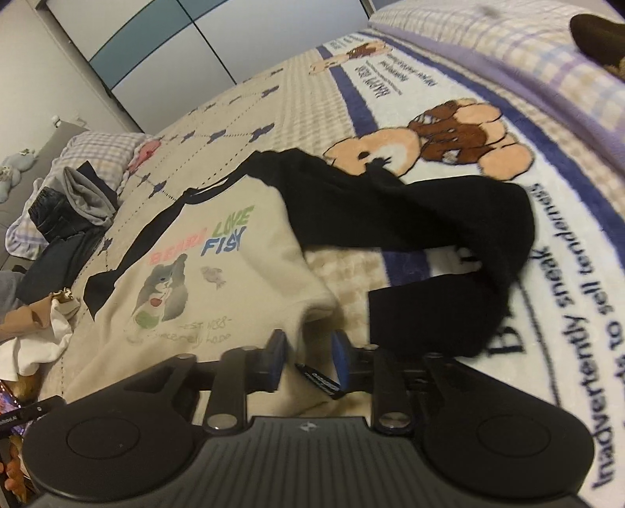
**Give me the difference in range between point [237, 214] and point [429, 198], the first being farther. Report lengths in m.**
0.191

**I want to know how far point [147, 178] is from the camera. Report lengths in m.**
0.778

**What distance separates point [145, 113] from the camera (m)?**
1.559

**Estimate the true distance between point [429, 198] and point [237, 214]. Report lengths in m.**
0.247

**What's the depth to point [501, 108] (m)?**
0.268

